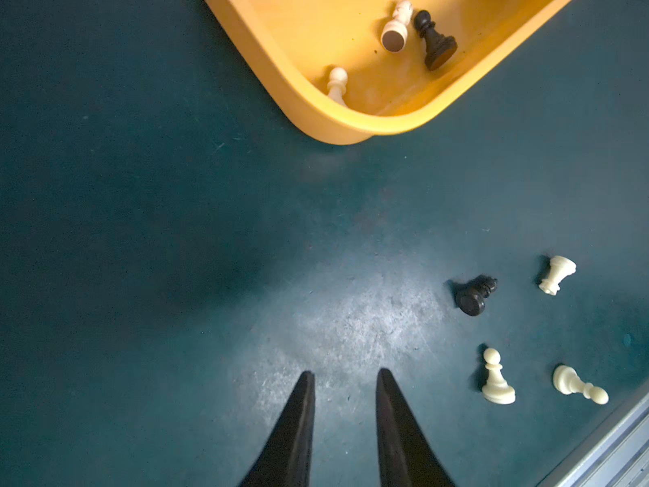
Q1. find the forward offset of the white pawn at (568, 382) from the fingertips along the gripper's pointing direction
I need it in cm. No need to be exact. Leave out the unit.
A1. 8

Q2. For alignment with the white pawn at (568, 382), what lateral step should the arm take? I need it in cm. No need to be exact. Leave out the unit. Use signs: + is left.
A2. -18

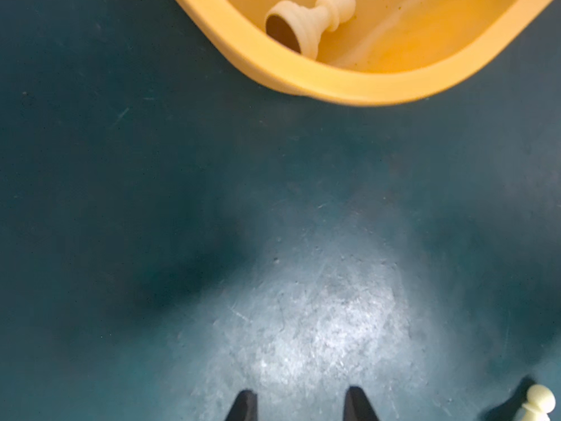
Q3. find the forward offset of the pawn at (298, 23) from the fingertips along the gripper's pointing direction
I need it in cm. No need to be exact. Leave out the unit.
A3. 7

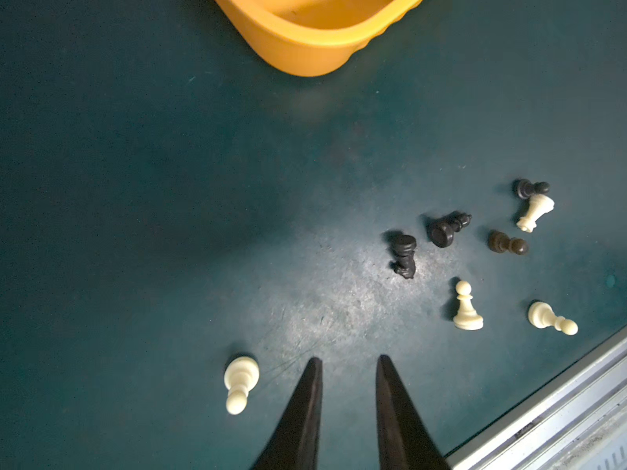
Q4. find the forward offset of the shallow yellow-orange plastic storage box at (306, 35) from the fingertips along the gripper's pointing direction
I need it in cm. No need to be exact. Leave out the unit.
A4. 7

